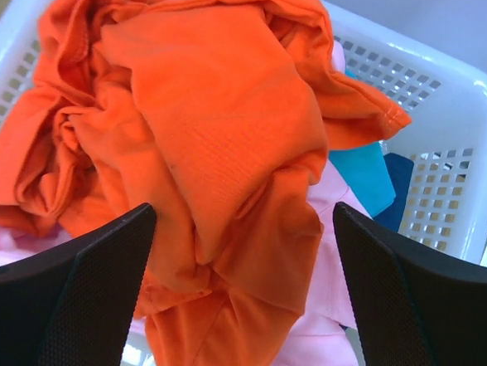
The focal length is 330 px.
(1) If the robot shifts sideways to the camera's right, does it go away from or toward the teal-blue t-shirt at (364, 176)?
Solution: toward
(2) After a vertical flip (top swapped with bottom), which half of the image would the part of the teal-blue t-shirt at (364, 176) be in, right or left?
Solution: right
